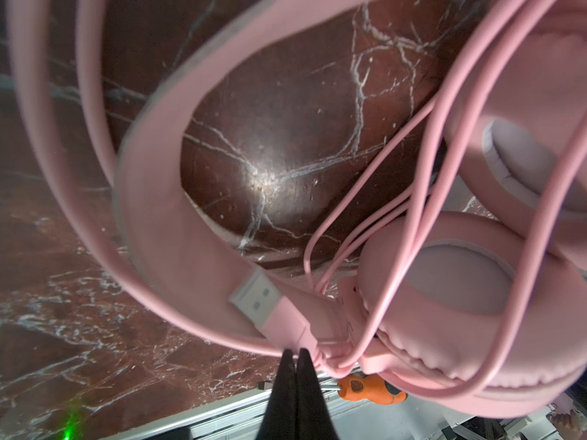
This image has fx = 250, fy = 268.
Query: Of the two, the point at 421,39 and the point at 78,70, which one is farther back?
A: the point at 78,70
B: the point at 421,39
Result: B
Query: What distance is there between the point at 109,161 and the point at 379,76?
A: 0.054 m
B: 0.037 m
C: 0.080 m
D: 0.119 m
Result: D
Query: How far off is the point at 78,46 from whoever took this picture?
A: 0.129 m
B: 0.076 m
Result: B
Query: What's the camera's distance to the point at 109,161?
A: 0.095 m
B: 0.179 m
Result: A
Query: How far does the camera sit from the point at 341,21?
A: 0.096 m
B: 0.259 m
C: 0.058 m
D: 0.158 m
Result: A
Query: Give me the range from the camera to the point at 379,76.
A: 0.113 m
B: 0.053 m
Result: A
